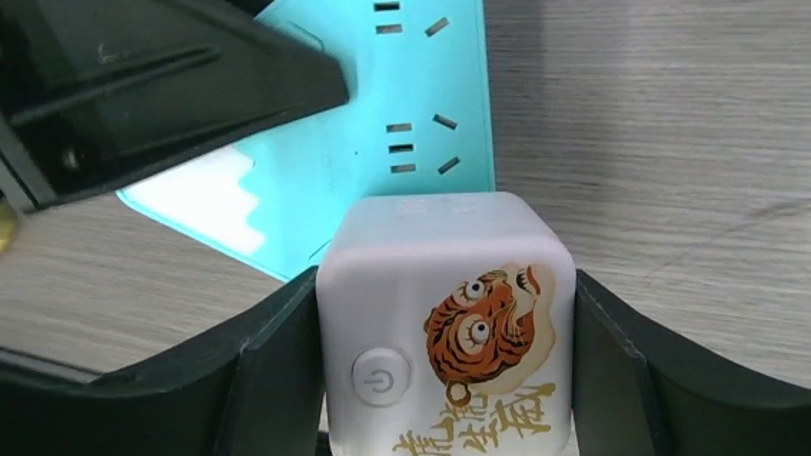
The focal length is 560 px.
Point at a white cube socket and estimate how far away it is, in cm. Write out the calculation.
Position in the image: (446, 290)
Edge pixels: (321, 341), (571, 323)
Size in pixels = √((571 − 321)² + (341 − 323)²) = 251 px
Actual size ≈ 5.3 cm
Distance from the camera = focal length × actual size ÷ size in pixels = 560 × 5.3 ÷ 251 = 11.8 cm
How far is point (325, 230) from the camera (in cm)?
17.9
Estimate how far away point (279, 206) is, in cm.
17.6
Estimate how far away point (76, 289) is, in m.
0.35
